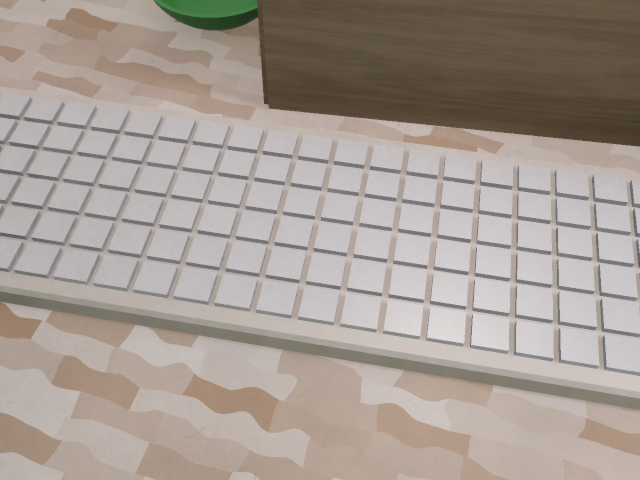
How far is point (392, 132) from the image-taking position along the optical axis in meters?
0.405

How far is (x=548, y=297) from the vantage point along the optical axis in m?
0.320

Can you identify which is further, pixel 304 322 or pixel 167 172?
pixel 167 172

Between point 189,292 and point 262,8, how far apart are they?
150 mm

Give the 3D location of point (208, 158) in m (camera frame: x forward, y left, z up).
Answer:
(0.368, 0.058, 0.042)

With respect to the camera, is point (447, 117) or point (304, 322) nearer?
point (304, 322)

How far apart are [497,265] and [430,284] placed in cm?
3.3

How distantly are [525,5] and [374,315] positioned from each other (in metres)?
0.165

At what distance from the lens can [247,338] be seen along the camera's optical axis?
31.7 centimetres

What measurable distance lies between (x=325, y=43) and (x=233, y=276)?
5.35 inches

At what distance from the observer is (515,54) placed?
0.362m

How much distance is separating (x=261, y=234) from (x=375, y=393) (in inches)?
3.62

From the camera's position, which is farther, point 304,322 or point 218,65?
point 218,65

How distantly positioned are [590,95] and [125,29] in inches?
11.33

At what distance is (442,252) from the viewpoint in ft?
1.096

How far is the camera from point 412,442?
296 mm

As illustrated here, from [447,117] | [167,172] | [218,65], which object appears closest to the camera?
[167,172]

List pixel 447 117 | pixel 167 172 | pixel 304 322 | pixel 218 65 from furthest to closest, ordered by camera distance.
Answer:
pixel 218 65, pixel 447 117, pixel 167 172, pixel 304 322

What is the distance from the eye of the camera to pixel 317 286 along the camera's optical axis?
325mm

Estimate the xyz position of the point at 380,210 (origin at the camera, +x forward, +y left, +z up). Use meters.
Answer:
(0.349, -0.030, 0.015)

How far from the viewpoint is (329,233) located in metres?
0.340

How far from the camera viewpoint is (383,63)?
37.8 cm

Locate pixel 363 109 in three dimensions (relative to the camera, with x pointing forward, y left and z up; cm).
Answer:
(40.6, -2.5, 7.5)
